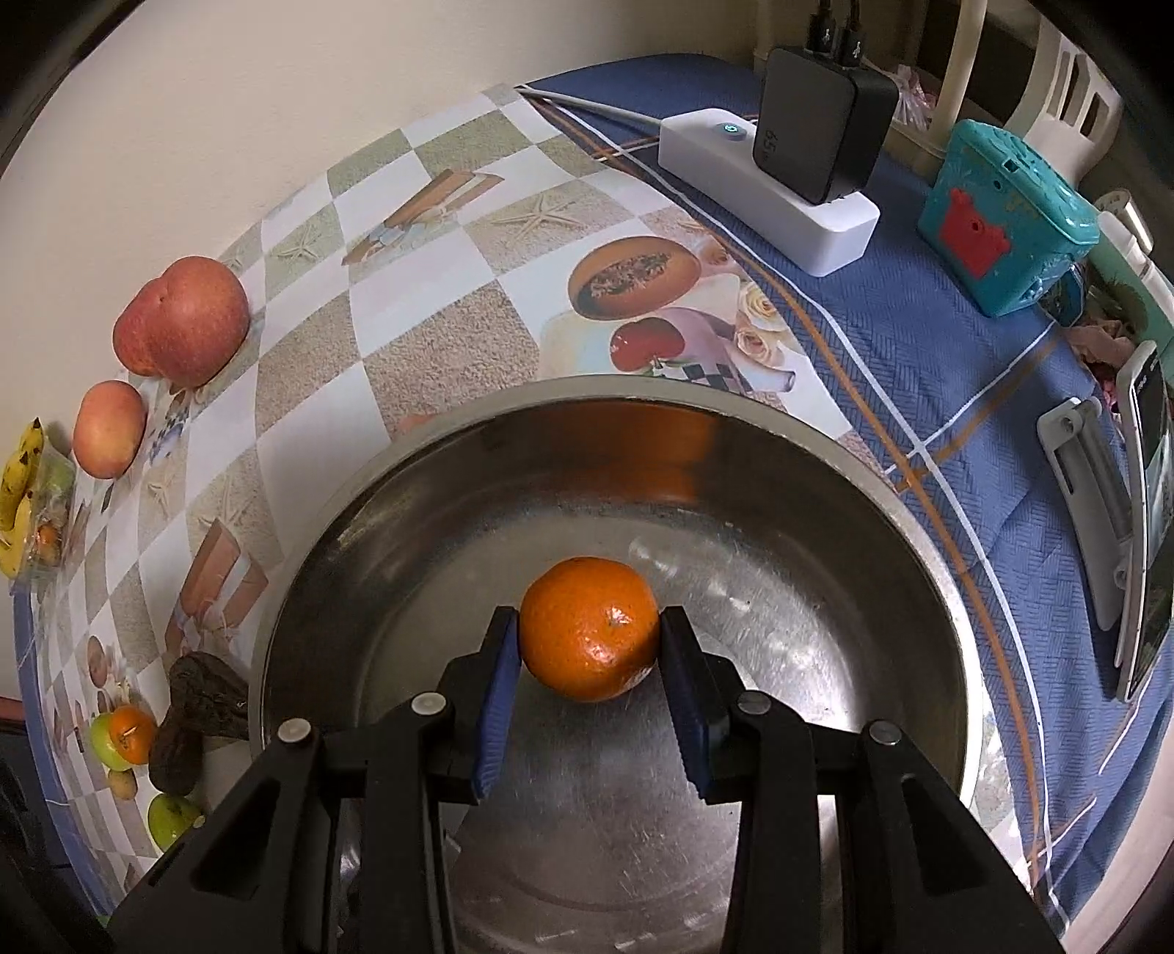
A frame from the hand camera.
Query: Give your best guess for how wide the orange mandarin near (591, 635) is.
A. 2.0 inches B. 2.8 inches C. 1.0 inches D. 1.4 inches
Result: D
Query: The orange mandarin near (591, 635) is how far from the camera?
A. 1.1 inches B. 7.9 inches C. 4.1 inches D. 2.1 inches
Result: C
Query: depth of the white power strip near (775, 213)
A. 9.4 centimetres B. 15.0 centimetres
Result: B
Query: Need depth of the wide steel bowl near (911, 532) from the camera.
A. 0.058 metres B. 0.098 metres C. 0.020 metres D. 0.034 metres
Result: B
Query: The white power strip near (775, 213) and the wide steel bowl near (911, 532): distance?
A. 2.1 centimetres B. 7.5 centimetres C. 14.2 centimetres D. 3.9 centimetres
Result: C
